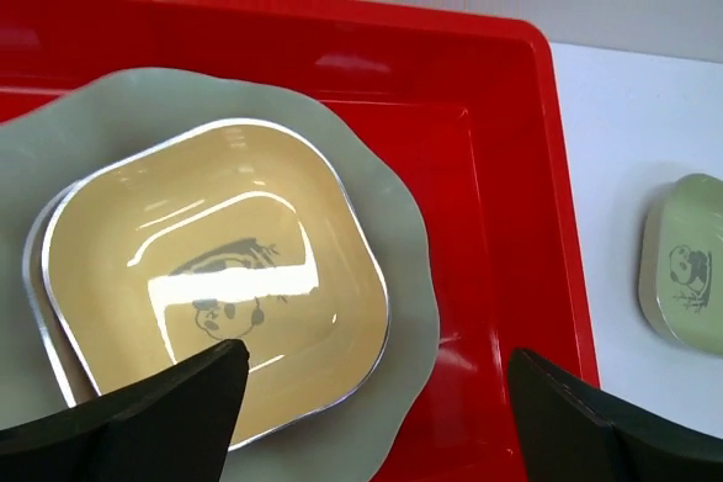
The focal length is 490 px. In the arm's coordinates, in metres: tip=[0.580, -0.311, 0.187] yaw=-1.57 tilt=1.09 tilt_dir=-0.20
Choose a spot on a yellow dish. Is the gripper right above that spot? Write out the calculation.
Yellow dish: at (217, 234)
Where the gripper would land: (305, 365)
Offset right in the image ~ -0.049 m
Offset up in the image ~ 0.069 m
Image right, in the arm's axes = (cos(yaw), sin(yaw)) = (cos(-1.57), sin(-1.57)) = (0.001, -1.000)
Image up, in the arm's axes = (-sin(yaw), cos(yaw)) = (1.000, 0.001)
Move = offset right * image right + offset up * image up = -0.049 * (0.001, -1.000) + 0.069 * (1.000, 0.001) = (0.069, 0.049) m
Target = tip + move = (0.580, -0.311) + (0.069, 0.049) = (0.649, -0.262) m
Distance to move = sqrt(0.069**2 + 0.049**2) = 0.085 m
Lined up (within 0.02 m)? 0.085 >= 0.02, so no
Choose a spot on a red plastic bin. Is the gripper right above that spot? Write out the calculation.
Red plastic bin: at (447, 93)
Where the gripper would land: (305, 365)
Offset right in the image ~ 0.089 m
Offset up in the image ~ 0.185 m
Image right, in the arm's axes = (cos(yaw), sin(yaw)) = (cos(-1.57), sin(-1.57)) = (0.001, -1.000)
Image up, in the arm's axes = (-sin(yaw), cos(yaw)) = (1.000, 0.001)
Move = offset right * image right + offset up * image up = 0.089 * (0.001, -1.000) + 0.185 * (1.000, 0.001) = (0.185, -0.089) m
Target = tip + move = (0.580, -0.311) + (0.185, -0.089) = (0.765, -0.400) m
Distance to move = sqrt(0.185**2 + (-0.089)**2) = 0.205 m
Lined up (within 0.02 m)? 0.205 >= 0.02, so no
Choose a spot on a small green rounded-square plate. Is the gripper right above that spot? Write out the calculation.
Small green rounded-square plate: at (712, 286)
Where the gripper would land: (305, 365)
Offset right in the image ~ 0.357 m
Offset up in the image ~ 0.077 m
Image right, in the arm's axes = (cos(yaw), sin(yaw)) = (cos(-1.57), sin(-1.57)) = (0.001, -1.000)
Image up, in the arm's axes = (-sin(yaw), cos(yaw)) = (1.000, 0.001)
Move = offset right * image right + offset up * image up = 0.357 * (0.001, -1.000) + 0.077 * (1.000, 0.001) = (0.077, -0.357) m
Target = tip + move = (0.580, -0.311) + (0.077, -0.357) = (0.657, -0.668) m
Distance to move = sqrt(0.077**2 + (-0.357)**2) = 0.365 m
Lined up (within 0.02 m)? 0.365 >= 0.02, so no
